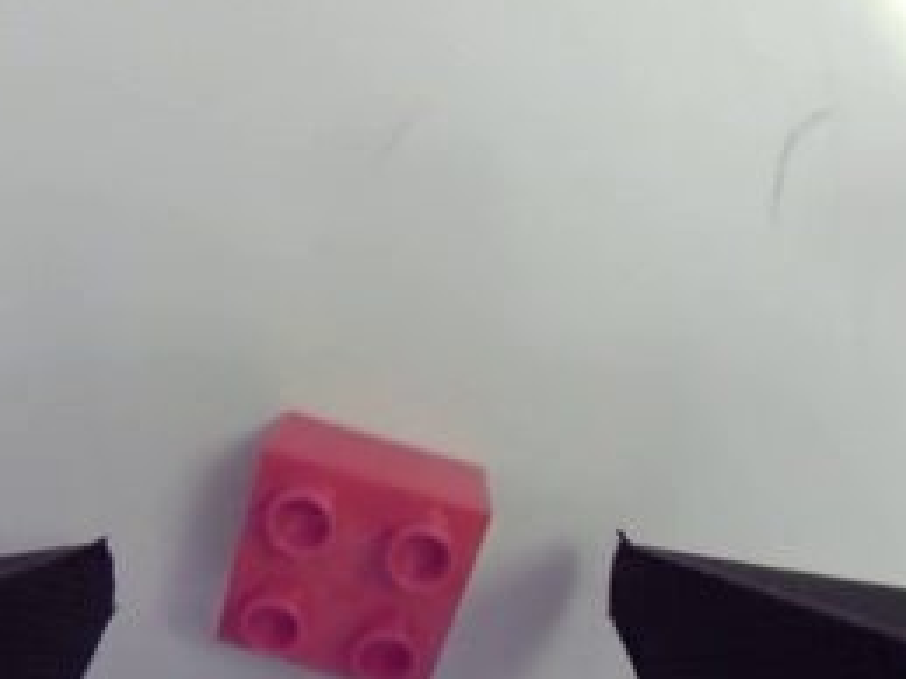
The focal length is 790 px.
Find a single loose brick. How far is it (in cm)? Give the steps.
Pixel: (348, 554)
Endpoints: (243, 523), (464, 588)
Size in pixels = √((464 - 243)² + (588 - 523)²) = 230 px
True size ≈ 3.1 cm
Depth = focal length × true size / size in pixels = 790 × 3.1 / 230 = 10.6 cm
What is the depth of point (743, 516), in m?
0.119
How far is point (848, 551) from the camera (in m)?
0.118
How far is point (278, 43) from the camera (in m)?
0.112
